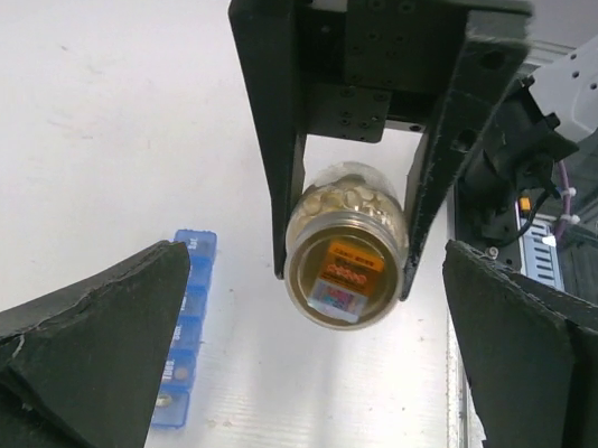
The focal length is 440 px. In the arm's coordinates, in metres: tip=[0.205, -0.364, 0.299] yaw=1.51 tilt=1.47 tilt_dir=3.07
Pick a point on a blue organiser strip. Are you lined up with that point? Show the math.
Blue organiser strip: pixel (179, 372)
Going straight down, the gripper lands at: (313, 251)
Gap right in the image ≈ -0.084 m
Gap up in the image ≈ 0.012 m (measured parallel to the ground, though from here the point appears below the landing spot)
Image right, in the arm's axes = (cos(yaw), sin(yaw)) = (cos(1.51), sin(1.51)) = (0.061, 0.998)
Image up, in the arm's axes = (-sin(yaw), cos(yaw)) = (-0.998, 0.061)
Move = gap right × image right + gap up × image up = -0.084 × (0.061, 0.998) + 0.012 × (-0.998, 0.061) = (-0.017, -0.083) m
Target = tip + move = (0.205, -0.364) + (-0.017, -0.083) = (0.188, -0.447) m
Length of the move = √((-0.017)² + (-0.083)²) = 0.085 m
Lined up (within 0.02 m)? 0.085 ≥ 0.02, so no
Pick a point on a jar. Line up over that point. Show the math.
Jar: pixel (346, 239)
Going straight down, the gripper lands at: (313, 251)
Gap right in the image ≈ 0.010 m
Gap up in the image ≈ 0.001 m
Image right, in the arm's axes = (cos(yaw), sin(yaw)) = (cos(1.51), sin(1.51)) = (0.061, 0.998)
Image up, in the arm's axes = (-sin(yaw), cos(yaw)) = (-0.998, 0.061)
Move = gap right × image right + gap up × image up = 0.010 × (0.061, 0.998) + 0.001 × (-0.998, 0.061) = (0.000, 0.010) m
Target = tip + move = (0.205, -0.364) + (0.000, 0.010) = (0.205, -0.354) m
Length of the move = √(0.000² + 0.010²) = 0.010 m
Lined up before moving (within 0.02 m)? 0.010 < 0.02, so yes
